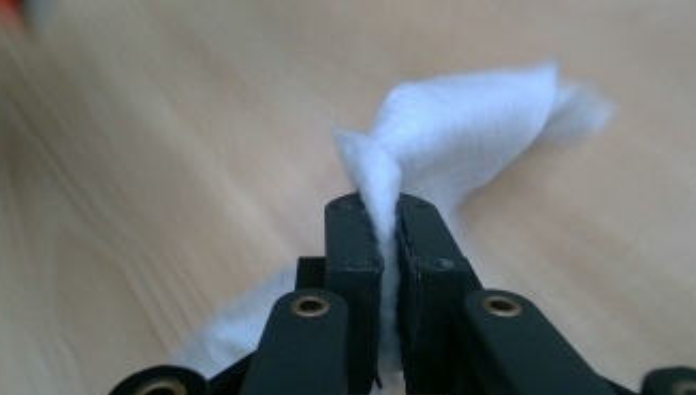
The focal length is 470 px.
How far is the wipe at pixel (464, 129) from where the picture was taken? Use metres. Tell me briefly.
About 0.126 m from the camera.

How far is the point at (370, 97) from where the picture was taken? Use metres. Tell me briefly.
About 0.169 m from the camera.

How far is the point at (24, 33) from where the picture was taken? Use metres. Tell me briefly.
About 0.202 m from the camera.

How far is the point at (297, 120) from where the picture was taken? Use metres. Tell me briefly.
About 0.165 m from the camera.

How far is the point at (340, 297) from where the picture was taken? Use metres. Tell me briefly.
About 0.072 m from the camera.

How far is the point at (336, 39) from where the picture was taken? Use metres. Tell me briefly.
About 0.187 m from the camera.

